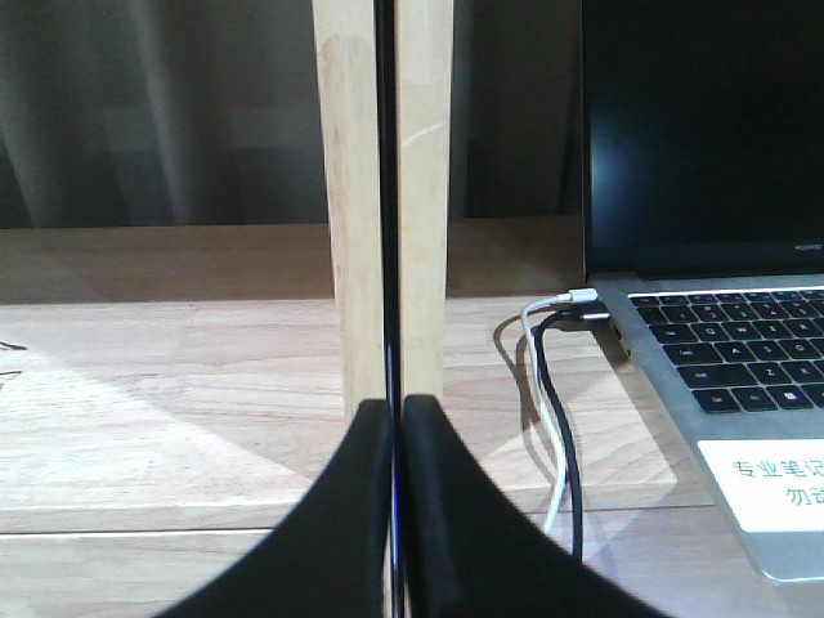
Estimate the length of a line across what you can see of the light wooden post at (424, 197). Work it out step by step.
Real size ~ 1.4 cm
Opposite edges: (399, 196), (446, 198)
Size in the image = sqrt((446 - 399)**2 + (198 - 196)**2) = 47 px
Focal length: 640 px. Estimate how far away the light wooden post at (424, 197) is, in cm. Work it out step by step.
Distance = focal length * real size / size in the image = 640 * 1.4 / 47 = 19.1 cm
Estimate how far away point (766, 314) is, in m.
0.40
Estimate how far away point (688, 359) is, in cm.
35.7
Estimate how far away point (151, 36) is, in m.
0.58
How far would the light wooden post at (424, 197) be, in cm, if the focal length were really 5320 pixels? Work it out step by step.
Distance = focal length * real size / size in the image = 5320 * 1.4 / 47 = 158.5 cm
